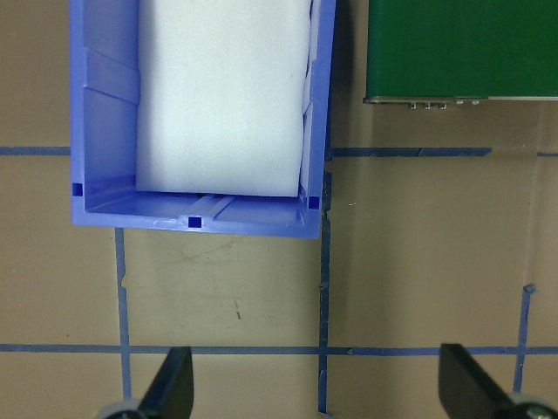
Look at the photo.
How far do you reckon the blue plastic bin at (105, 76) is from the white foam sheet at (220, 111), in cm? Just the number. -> 11.2
